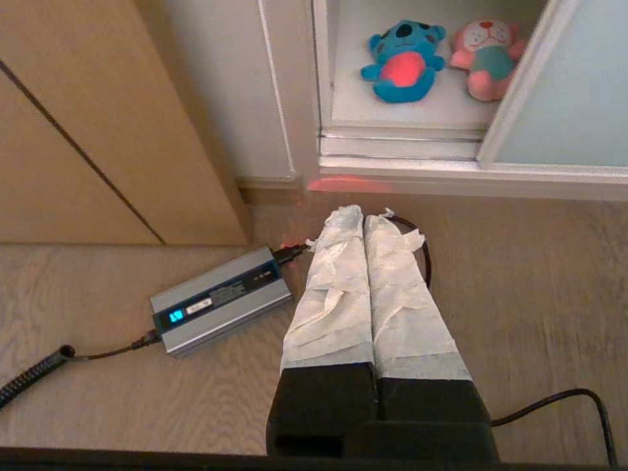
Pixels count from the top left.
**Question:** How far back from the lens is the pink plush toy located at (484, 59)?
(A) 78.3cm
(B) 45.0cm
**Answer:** (A)

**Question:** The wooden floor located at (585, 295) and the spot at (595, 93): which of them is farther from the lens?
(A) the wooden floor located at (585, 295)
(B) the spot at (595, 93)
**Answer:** (A)

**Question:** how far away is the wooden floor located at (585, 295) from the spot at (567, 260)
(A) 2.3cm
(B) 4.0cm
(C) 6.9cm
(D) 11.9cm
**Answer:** (C)

